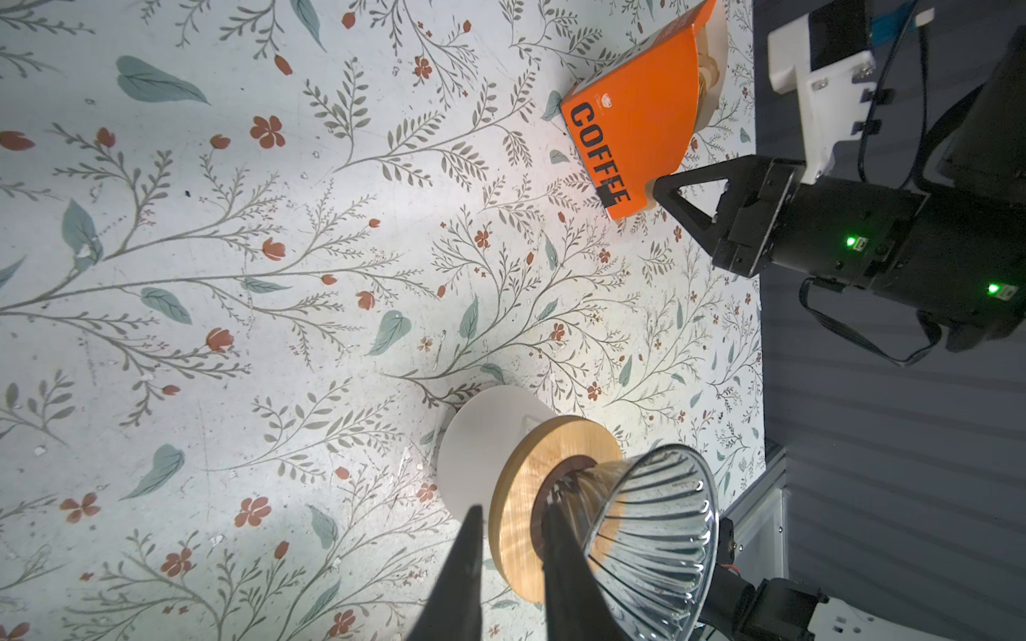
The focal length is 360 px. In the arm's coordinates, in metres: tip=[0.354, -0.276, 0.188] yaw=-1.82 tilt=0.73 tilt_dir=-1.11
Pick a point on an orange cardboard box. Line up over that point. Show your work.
Orange cardboard box: pixel (627, 127)
Spot straight below the gripper: (361, 400)
Offset right in the picture ≈ 0.187 m
Offset up in the picture ≈ 0.191 m
Picture right, in the arm's axes = (cos(yaw), sin(yaw)) = (cos(-1.82), sin(-1.82)) = (-0.247, -0.969)
Picture up, in the arm's axes = (-sin(yaw), cos(yaw)) = (0.969, -0.247)
Move = offset right · picture right + offset up · picture up = 0.187 · (-0.247, -0.969) + 0.191 · (0.969, -0.247) = (0.139, -0.228) m
Target = tip + move = (0.354, -0.276) + (0.139, -0.228) = (0.493, -0.504) m
Distance to move = √(0.139² + (-0.228)²) = 0.267 m
Lined up already (within 0.02 m)? 0.267 ≥ 0.02, so no
